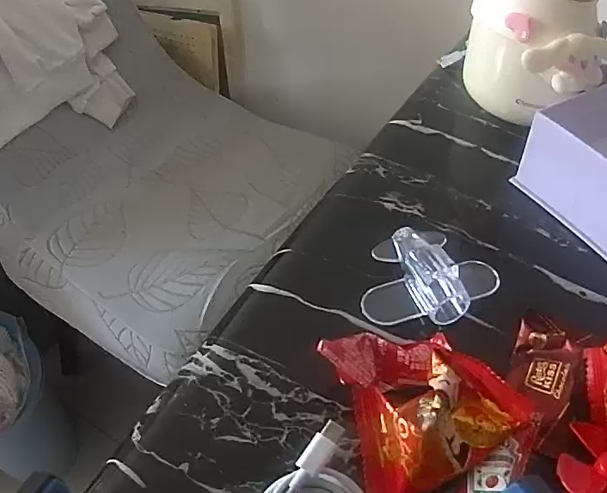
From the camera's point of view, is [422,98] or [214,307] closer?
[422,98]

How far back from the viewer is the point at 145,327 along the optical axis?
614 mm

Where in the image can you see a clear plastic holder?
[431,278]

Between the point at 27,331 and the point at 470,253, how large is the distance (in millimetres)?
861

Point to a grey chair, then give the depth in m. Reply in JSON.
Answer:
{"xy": [134, 197], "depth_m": 0.751}

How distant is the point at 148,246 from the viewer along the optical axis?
695 millimetres

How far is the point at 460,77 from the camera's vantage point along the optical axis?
44.8 centimetres

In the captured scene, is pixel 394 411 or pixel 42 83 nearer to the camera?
pixel 394 411

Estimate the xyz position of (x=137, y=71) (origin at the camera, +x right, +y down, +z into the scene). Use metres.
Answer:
(-0.278, -0.307, 0.843)

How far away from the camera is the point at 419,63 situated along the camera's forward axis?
0.777 m

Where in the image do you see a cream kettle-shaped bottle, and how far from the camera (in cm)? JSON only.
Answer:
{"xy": [538, 25], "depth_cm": 31.7}

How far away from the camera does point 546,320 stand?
241mm

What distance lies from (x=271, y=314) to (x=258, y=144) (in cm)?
62.3

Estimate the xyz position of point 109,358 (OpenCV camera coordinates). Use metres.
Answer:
(-0.426, 0.239, 1.086)

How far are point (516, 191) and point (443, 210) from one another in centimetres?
6.1

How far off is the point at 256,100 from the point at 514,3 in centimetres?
72.7

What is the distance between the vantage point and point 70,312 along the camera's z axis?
2.170 feet

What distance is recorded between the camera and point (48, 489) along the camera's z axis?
0.297ft

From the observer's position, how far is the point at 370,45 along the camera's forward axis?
80.2 centimetres

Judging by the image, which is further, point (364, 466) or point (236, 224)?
point (236, 224)
